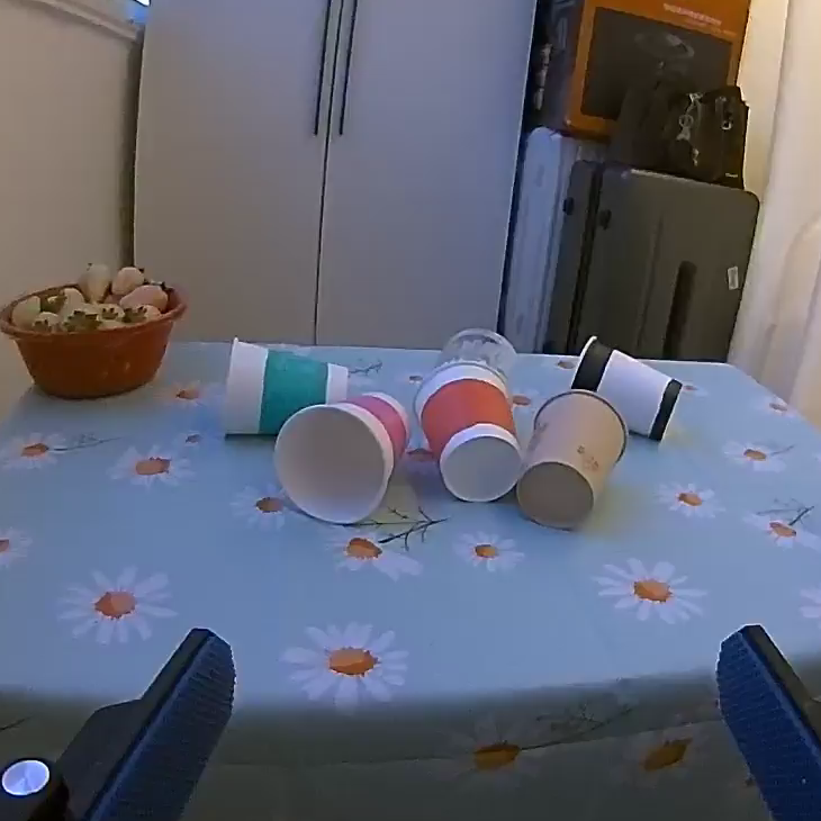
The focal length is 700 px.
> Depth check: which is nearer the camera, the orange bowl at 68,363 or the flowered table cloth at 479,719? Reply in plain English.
That's the flowered table cloth.
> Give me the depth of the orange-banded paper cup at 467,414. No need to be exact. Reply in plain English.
It's about 47 cm away.
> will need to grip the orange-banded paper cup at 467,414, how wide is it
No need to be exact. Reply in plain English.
My estimate is 6 cm.
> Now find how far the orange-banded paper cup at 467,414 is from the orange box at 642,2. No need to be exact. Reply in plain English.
That's roughly 137 cm.
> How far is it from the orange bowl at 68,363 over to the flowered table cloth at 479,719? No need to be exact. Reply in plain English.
44 cm
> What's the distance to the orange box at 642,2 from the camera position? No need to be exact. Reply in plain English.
132 cm, roughly.
